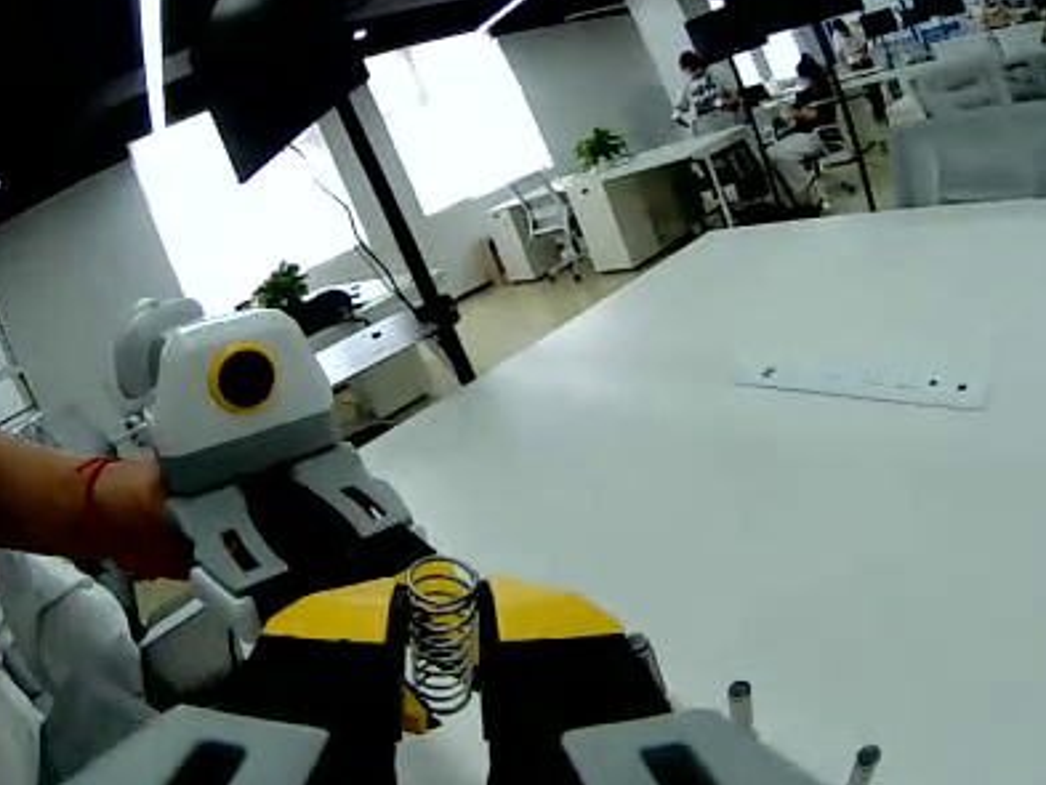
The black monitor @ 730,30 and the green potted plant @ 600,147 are 166.9 cm apart.
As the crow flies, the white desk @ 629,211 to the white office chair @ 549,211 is 98.4 cm.
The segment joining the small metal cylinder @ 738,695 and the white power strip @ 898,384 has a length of 37.5 cm.
